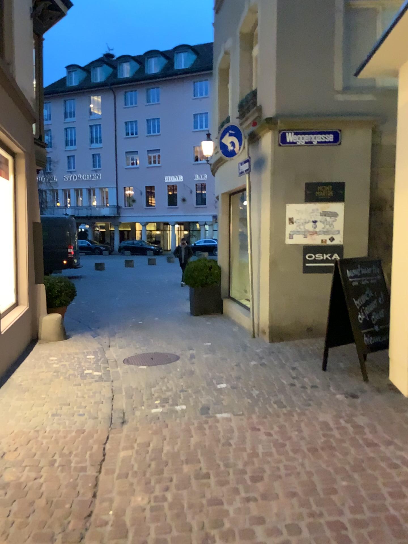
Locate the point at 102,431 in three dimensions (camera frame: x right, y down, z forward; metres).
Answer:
(-0.78, 1.28, 3.47)

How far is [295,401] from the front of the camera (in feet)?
13.0

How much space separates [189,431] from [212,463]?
57cm

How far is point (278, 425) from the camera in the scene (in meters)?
3.47

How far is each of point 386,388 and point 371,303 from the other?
0.95m

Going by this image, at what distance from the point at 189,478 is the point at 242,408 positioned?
125 cm

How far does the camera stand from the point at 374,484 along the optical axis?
2.55 m

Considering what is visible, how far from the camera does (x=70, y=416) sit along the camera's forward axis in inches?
148

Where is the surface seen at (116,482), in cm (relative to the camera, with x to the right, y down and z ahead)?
(-52, 130, 269)

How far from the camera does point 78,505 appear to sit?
2.44 metres

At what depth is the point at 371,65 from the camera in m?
4.14

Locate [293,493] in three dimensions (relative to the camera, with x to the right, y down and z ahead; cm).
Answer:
(50, 126, 248)

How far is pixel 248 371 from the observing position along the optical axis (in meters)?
4.81

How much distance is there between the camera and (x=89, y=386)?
454 cm

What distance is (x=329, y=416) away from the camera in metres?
3.61
